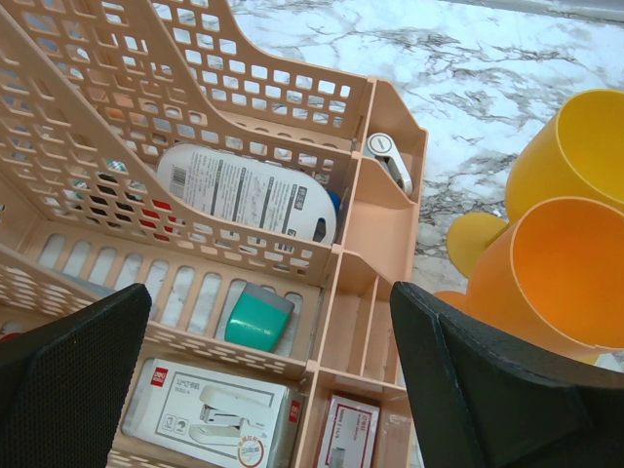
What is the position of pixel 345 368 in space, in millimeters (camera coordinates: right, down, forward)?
(26, 105, 331)

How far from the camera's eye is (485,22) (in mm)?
542

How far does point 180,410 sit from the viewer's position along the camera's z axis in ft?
0.89

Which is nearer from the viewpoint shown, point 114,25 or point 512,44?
point 114,25

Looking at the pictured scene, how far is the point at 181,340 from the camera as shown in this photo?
11.00 inches

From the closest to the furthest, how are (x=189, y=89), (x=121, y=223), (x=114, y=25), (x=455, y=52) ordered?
1. (x=114, y=25)
2. (x=189, y=89)
3. (x=121, y=223)
4. (x=455, y=52)

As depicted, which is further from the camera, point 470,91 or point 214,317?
point 470,91

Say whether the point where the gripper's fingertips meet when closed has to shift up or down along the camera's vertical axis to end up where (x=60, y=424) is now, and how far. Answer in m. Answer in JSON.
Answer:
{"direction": "down", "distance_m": 0.021}

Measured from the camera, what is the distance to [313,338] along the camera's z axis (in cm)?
34.2

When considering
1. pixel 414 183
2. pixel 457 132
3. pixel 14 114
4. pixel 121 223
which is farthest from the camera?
pixel 457 132

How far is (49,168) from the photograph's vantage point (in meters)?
0.28

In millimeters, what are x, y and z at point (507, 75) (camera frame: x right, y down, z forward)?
(229, -186, 506)

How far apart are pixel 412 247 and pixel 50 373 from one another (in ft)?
0.98

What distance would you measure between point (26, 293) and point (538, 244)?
32.3 centimetres

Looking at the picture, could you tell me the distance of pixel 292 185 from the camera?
0.33 m

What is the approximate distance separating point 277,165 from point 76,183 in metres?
0.15

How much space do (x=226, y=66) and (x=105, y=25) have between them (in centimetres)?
13.1

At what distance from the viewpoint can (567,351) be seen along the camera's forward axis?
0.21 metres

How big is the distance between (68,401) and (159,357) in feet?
0.78

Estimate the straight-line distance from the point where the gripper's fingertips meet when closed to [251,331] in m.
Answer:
0.18

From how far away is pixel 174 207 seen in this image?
0.28 metres

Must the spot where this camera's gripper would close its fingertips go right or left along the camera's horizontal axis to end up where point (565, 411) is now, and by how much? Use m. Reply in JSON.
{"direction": "right", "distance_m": 0.050}

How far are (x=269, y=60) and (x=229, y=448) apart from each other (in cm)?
30.1

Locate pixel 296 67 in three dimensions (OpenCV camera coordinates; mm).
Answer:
(-13, -143, 364)

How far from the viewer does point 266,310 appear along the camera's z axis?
327 mm

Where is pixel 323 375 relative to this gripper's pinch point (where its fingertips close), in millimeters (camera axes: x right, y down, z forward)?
(22, 69, 117)

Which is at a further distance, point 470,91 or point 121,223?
point 470,91
